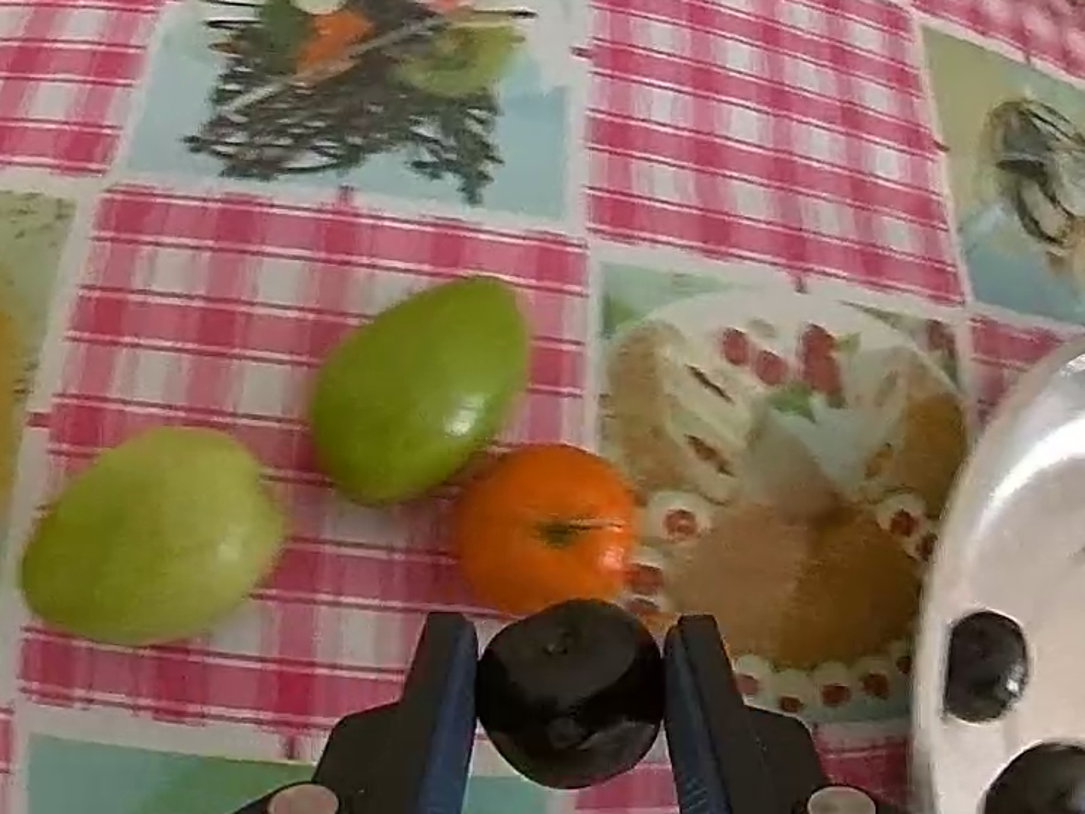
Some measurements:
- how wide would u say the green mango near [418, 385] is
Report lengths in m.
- About 0.034 metres
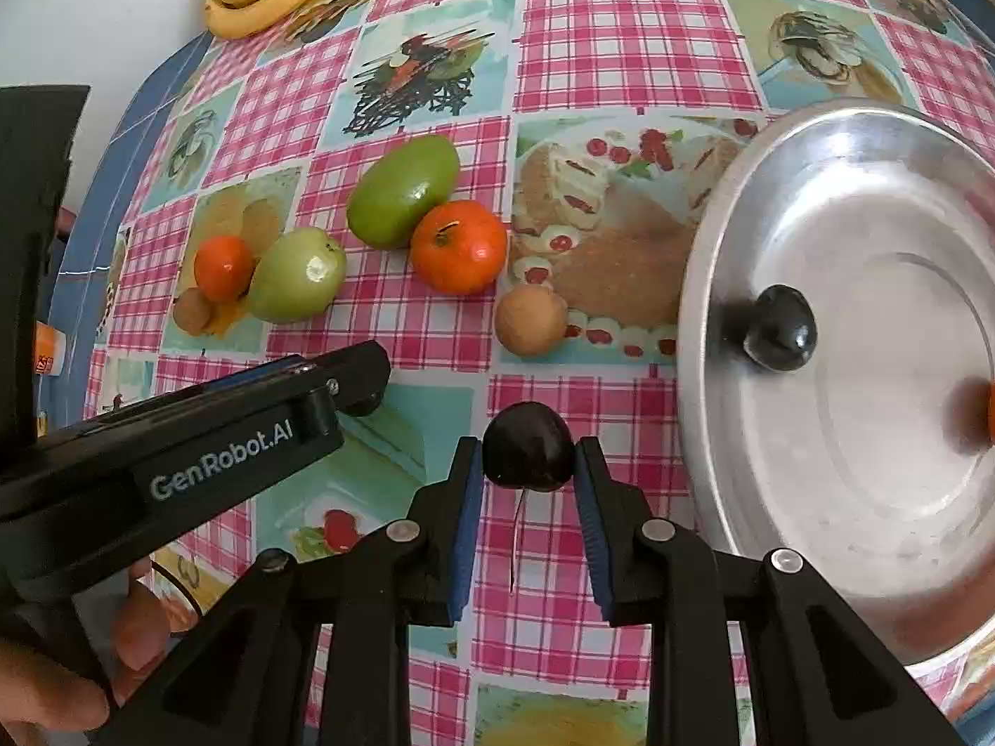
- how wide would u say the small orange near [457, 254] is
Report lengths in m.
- About 0.036 metres
